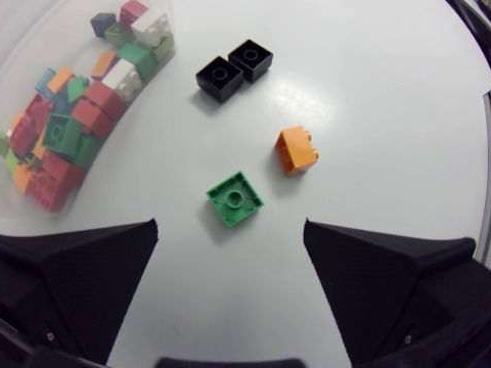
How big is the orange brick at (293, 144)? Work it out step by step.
True size ~ 3.4 cm
Endpoints: (288, 129), (303, 171)
Apparent size = sqrt((303 - 288)**2 + (171 - 129)**2) = 45 px
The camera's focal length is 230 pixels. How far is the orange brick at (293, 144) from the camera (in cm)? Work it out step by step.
Depth = focal length * true size / apparent size = 230 * 3.4 / 45 = 17.4 cm
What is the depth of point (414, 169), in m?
0.193
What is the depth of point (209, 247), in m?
0.182
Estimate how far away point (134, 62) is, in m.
0.184
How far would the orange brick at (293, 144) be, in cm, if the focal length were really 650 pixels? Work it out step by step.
Depth = focal length * true size / apparent size = 650 * 3.4 / 45 = 49.1 cm
